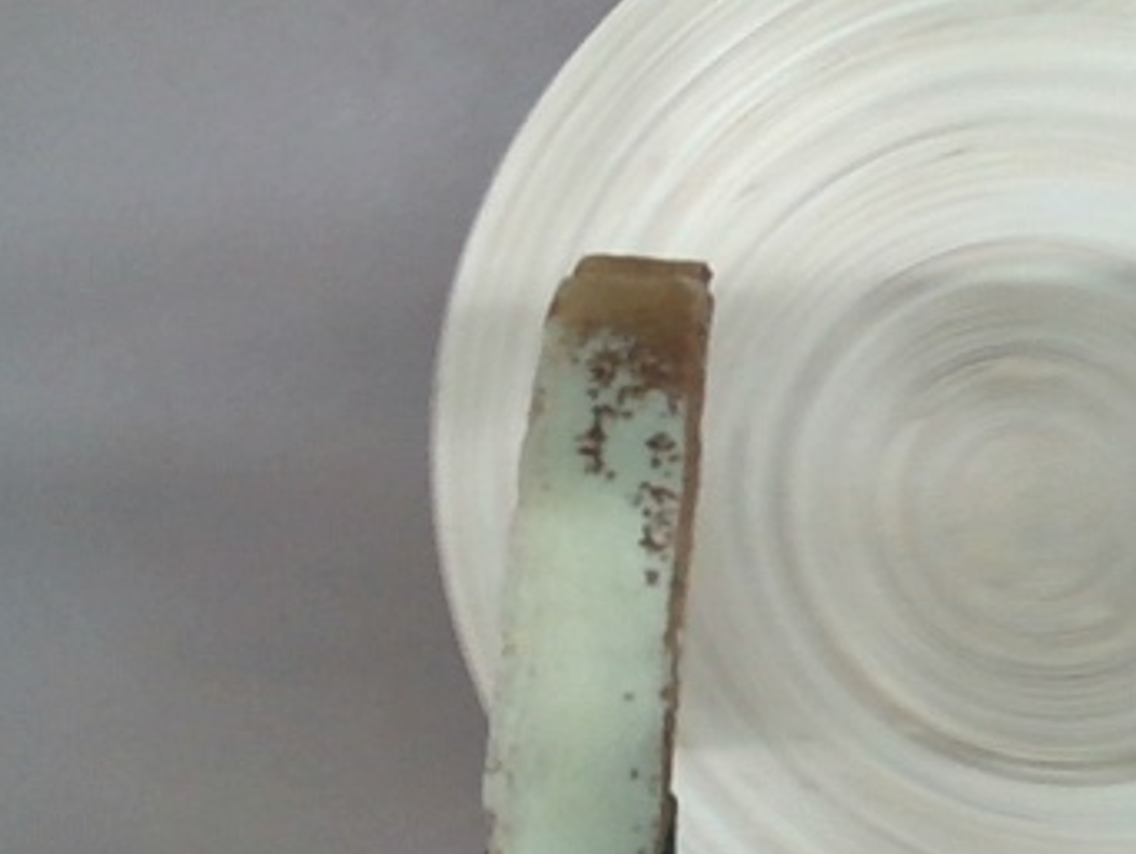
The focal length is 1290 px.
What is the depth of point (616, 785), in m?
0.132
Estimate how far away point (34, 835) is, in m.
0.489
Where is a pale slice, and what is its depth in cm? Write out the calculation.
Pixel: (609, 470)
Opposite edges: (492, 695), (671, 709)
Size in pixels = sqrt((671 - 492)**2 + (709 - 695)**2) = 180 px
Actual size ~ 1.9 cm
Distance from the camera = focal length * actual size / size in pixels = 1290 * 1.9 / 180 = 13.6 cm
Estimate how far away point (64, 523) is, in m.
0.457
